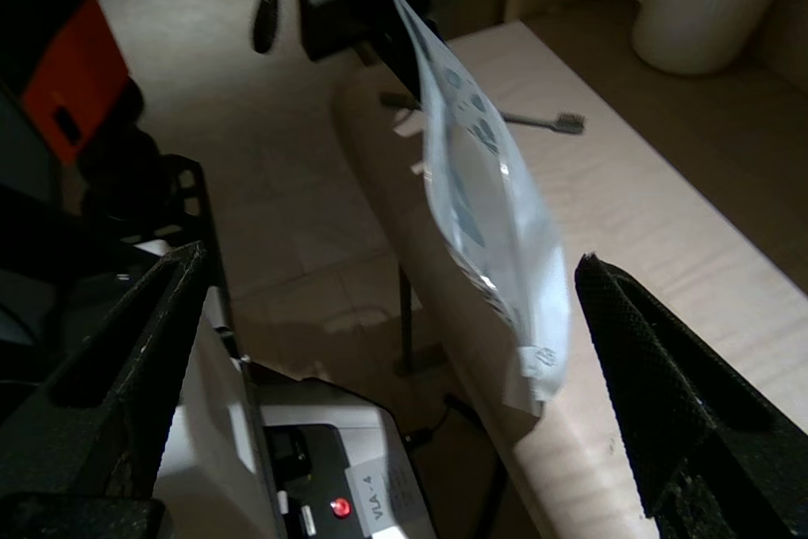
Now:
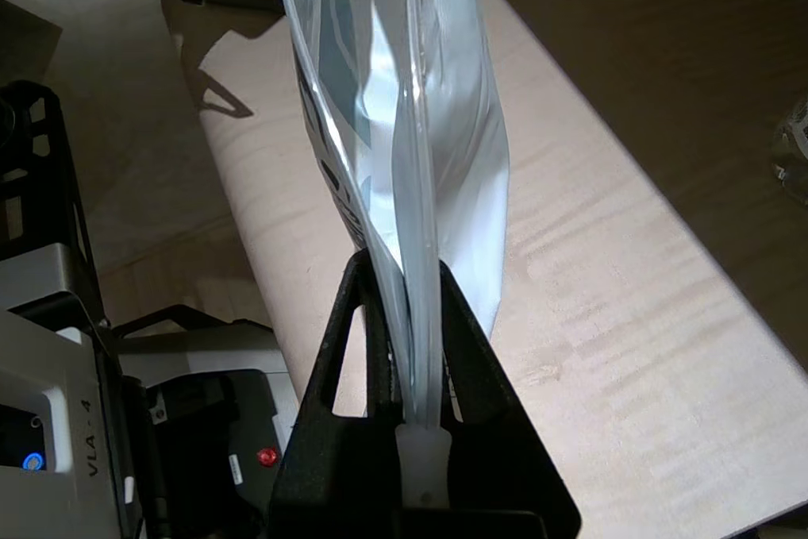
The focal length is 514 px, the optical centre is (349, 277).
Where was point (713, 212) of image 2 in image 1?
[805, 268]
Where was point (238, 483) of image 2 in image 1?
[311, 534]
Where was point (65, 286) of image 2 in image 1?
[223, 322]
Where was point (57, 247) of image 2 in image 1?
[214, 289]
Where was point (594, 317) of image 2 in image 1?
[728, 339]
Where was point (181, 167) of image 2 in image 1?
[237, 239]
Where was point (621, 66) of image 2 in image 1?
[716, 164]
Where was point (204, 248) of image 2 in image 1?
[257, 314]
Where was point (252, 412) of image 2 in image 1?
[323, 465]
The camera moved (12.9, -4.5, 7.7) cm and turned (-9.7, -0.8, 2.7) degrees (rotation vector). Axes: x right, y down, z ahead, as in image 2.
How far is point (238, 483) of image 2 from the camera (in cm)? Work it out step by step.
In image 1: (311, 534)
Lens distortion: small
Without the rotation = (311, 534) rotated by (9.7, 0.8, -2.7) degrees = (330, 434)
Disparity in x = 330 - 238 = 92 px
Pixels from centre = 330 - 349 = -19 px
Depth = (focal length * move right - pixels from centre * move ahead) / disparity = (514 * 12.9 - (-19) * 7.7) / 92 = (6630.6 - (-146.3)) / 92 = 6776.9 / 92 = 73.7 cm
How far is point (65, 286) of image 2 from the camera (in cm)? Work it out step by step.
In image 1: (223, 322)
Lens distortion: small
Without the rotation = (223, 322) rotated by (9.7, 0.8, -2.7) degrees = (231, 240)
Disparity in x = 231 - 65 = 166 px
Pixels from centre = 231 - 349 = -118 px
Depth = (focal length * move right - pixels from centre * move ahead) / disparity = (514 * 12.9 - (-118) * 7.7) / 166 = (6630.6 - (-908.6)) / 166 = 7539.2 / 166 = 45.4 cm
